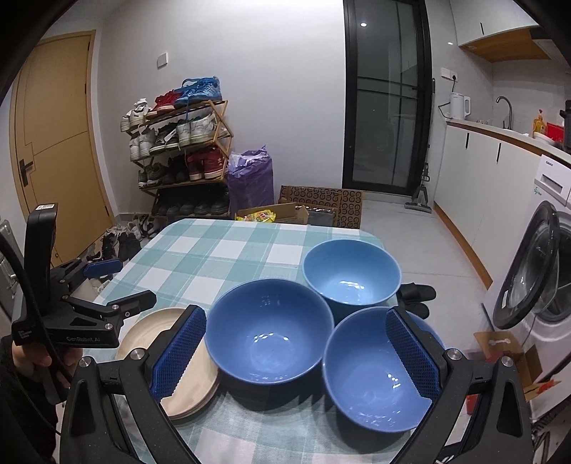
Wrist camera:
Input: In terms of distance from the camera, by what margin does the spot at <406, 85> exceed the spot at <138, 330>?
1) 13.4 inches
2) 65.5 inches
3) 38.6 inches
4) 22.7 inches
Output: 3)
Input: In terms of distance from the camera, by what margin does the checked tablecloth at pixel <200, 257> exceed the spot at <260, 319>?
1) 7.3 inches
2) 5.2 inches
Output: 1)
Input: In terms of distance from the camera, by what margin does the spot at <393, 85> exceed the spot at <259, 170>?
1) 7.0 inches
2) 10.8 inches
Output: 2)
